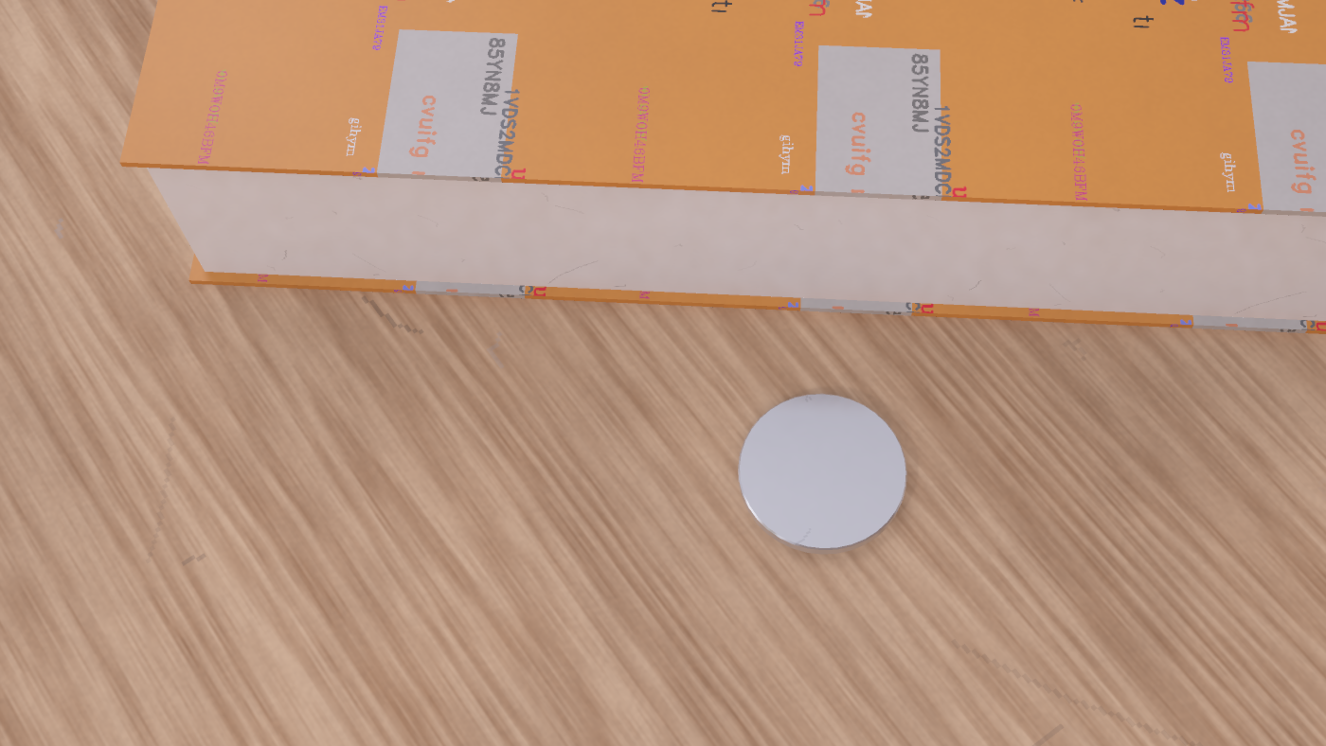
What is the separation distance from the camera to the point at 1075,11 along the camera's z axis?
20.8cm

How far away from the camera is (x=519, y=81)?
20.5 centimetres

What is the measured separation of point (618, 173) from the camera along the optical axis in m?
0.199

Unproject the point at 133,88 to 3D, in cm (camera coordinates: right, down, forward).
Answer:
(-7.9, -4.2, 24.4)

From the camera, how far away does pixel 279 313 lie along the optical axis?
0.746 feet

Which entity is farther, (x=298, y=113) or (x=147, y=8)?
(x=147, y=8)

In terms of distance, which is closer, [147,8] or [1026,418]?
[1026,418]

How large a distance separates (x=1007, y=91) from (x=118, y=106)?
12.9 centimetres

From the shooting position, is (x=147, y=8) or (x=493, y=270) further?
(x=147, y=8)

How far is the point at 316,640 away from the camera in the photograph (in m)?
0.207

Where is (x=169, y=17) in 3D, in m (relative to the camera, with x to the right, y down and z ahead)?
(-0.063, -0.046, 0.211)

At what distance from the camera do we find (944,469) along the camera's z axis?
21.6cm

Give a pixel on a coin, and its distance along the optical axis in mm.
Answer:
(822, 473), 214 mm

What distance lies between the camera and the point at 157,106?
20.5cm

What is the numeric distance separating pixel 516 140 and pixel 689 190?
0.022 metres

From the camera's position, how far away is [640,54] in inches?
8.14

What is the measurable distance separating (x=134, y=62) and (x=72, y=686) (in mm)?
95

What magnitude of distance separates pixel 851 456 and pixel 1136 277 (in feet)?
0.145
